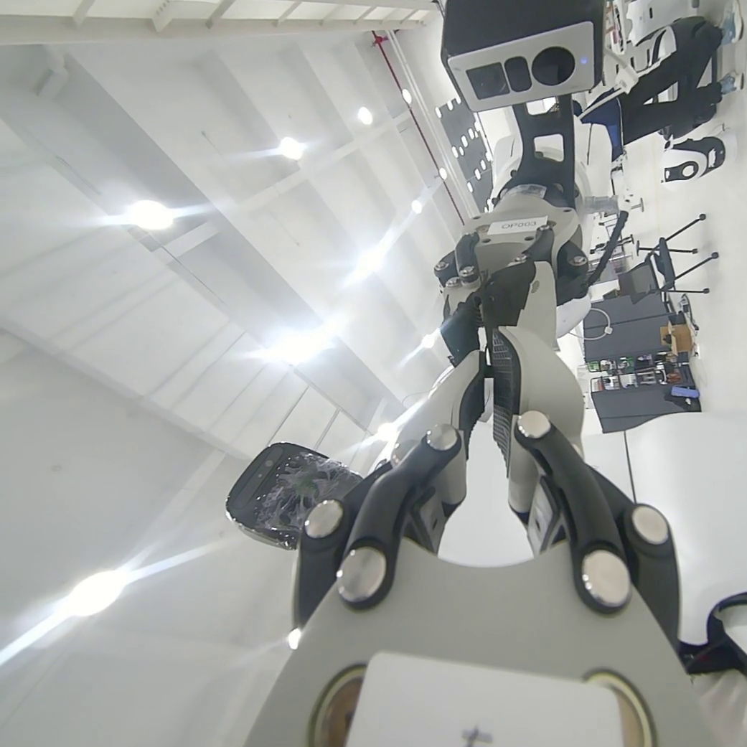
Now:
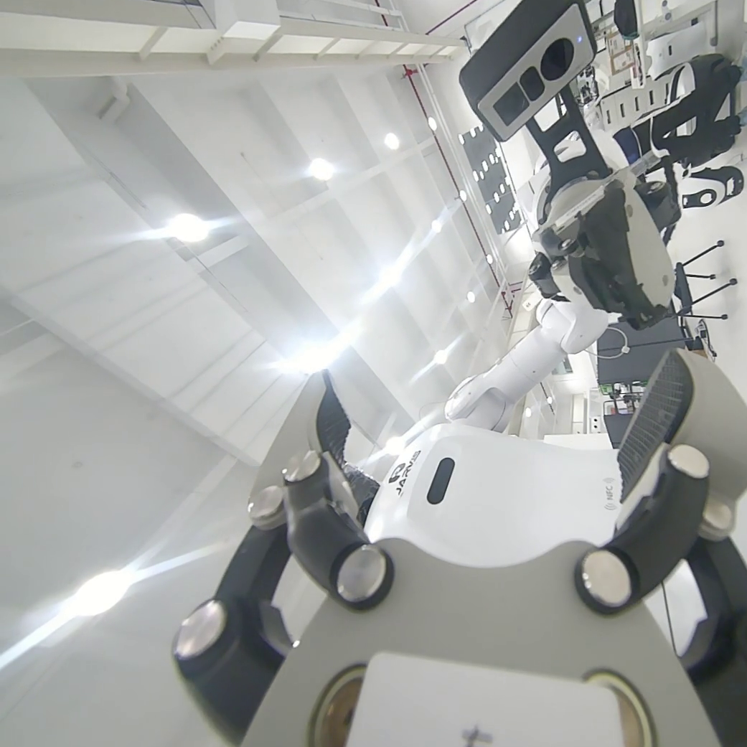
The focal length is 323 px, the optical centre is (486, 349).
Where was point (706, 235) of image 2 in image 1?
[688, 209]
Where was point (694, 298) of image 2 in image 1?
[677, 273]
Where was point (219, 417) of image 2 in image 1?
[203, 413]
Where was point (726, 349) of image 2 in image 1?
[708, 323]
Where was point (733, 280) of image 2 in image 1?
[715, 253]
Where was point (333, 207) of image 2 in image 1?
[306, 189]
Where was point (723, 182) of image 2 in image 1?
[705, 154]
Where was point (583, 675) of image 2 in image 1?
on the gripper
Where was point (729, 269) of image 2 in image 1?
[711, 243]
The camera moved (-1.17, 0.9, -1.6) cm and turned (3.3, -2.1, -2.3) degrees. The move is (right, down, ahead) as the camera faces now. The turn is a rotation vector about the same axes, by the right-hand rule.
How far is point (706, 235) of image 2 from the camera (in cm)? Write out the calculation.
Match in image 1: (688, 209)
Lens distortion: small
Corrected for the turn = (688, 209) rotated by (-3.3, 2.1, 2.3) degrees = (705, 236)
Disparity in x = 705 − 706 = -1 px, too small to triangulate
Depth ≈ 347.3 cm
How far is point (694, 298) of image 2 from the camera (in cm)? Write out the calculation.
Match in image 1: (677, 273)
Lens distortion: small
Corrected for the turn = (677, 273) rotated by (-3.3, 2.1, 2.3) degrees = (694, 299)
Disparity in y = 299 − 298 = 1 px, too small to triangulate
Depth ≈ 360.4 cm
